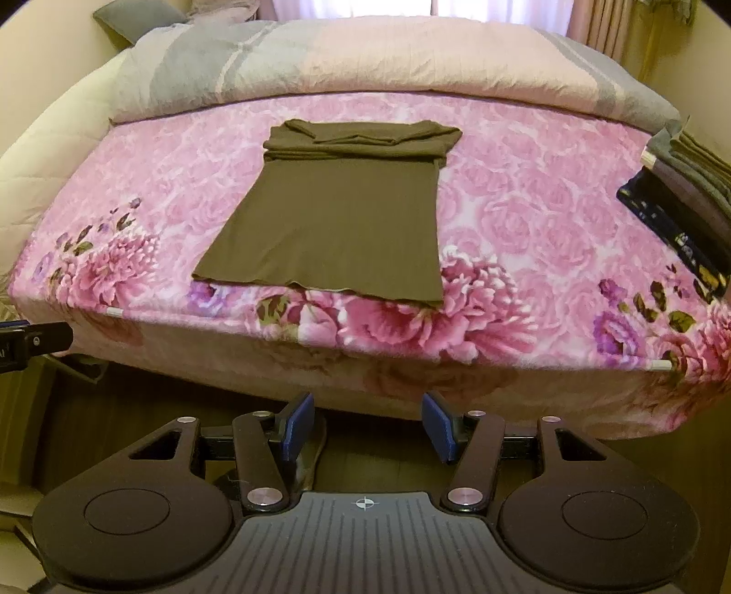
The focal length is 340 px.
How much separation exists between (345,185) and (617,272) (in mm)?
521

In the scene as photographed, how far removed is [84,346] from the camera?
0.709 metres

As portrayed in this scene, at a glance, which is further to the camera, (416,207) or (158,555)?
(416,207)

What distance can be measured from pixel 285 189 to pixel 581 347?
580 millimetres

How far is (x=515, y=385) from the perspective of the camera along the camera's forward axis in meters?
0.467

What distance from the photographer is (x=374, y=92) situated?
80.6 cm

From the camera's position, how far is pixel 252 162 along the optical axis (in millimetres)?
685

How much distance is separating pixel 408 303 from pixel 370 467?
0.542 metres

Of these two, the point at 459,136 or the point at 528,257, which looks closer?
the point at 528,257

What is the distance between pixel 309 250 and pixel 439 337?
24.2 cm

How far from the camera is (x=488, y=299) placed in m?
0.468

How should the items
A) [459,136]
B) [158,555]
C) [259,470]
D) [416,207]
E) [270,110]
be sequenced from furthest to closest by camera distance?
[270,110] > [459,136] > [416,207] > [259,470] > [158,555]

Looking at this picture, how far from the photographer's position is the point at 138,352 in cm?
64.1

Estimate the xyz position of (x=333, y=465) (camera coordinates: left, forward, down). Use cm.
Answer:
(8.4, 83.6, 39.1)

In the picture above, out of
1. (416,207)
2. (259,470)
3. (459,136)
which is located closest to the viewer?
(259,470)

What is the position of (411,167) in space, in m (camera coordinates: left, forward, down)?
(-0.090, 0.616, -0.291)

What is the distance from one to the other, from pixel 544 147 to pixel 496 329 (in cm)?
52.6

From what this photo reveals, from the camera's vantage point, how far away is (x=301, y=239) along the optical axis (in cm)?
54.2

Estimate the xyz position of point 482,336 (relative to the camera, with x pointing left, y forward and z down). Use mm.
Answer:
(-158, 441, 26)

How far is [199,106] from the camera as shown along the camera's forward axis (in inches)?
34.45

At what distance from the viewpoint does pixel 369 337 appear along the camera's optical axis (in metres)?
0.454

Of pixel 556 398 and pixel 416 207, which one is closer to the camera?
pixel 556 398

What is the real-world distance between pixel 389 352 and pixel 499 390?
0.190 meters
